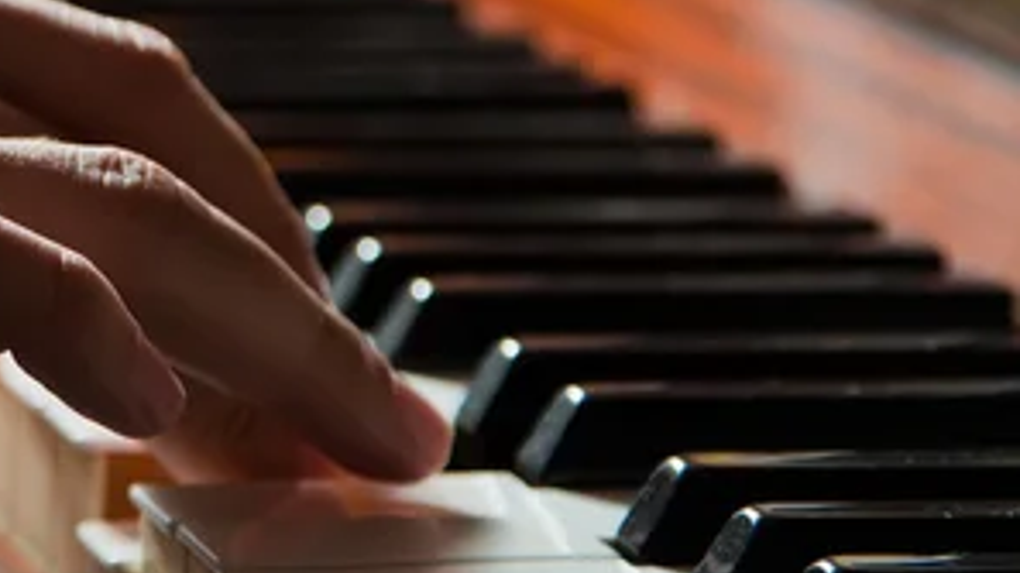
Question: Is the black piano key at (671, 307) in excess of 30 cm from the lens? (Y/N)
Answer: Y.

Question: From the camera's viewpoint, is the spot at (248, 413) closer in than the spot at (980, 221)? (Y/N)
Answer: Y.

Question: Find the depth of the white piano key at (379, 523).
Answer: Approximately 54.1 cm.

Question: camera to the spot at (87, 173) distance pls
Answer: Roughly 54.4 cm from the viewpoint.

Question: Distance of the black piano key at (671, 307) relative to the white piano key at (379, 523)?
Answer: They're about 8.1 cm apart.

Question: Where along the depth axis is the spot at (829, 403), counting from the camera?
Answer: Roughly 56.7 cm from the viewpoint.

